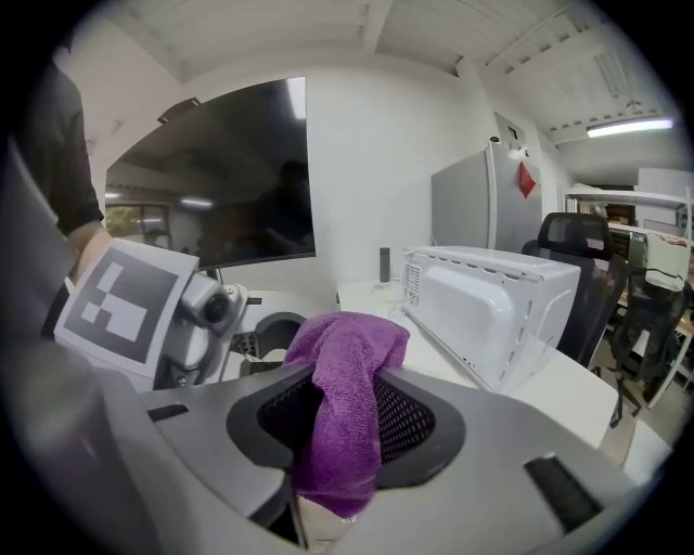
Query: What's the distance from my viewpoint to the purple cloth at (348, 352)?
Result: approximately 0.090 metres
Query: Report the point-to-point distance between the spot at pixel (476, 362) and the purple cloth at (348, 352).
Result: approximately 0.331 metres
Query: Work out whether the spot at pixel (476, 362) or the spot at pixel (269, 296) is the more distant one.
Result: the spot at pixel (476, 362)
Query: Who's farther from the camera here, the spot at pixel (325, 156) or the spot at pixel (303, 129)?
Result: the spot at pixel (325, 156)
Query: How much farther than the spot at pixel (304, 245) is the spot at pixel (478, 192) from the camera?
Result: approximately 0.103 metres
Query: Give me the depth of the spot at pixel (334, 334).
Result: approximately 0.099 metres
Query: Could you tell me how far apart the spot at pixel (303, 129) and the spot at pixel (334, 334) really are?
Result: approximately 0.638 metres
